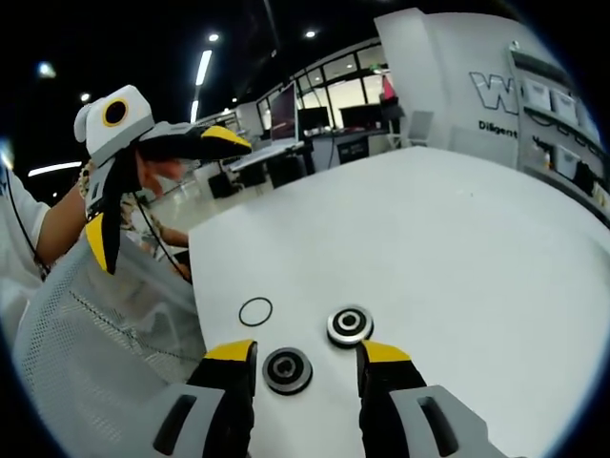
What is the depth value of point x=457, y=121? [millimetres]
1201 millimetres from the camera.
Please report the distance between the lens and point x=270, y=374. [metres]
Roughly 0.142 metres from the viewpoint.
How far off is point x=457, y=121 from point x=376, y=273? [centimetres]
196.2 centimetres or so.
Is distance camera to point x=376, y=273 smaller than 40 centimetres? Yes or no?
Yes.
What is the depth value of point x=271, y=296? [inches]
9.6 inches from the camera.
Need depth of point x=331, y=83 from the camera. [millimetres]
Its depth is about 2592 millimetres.
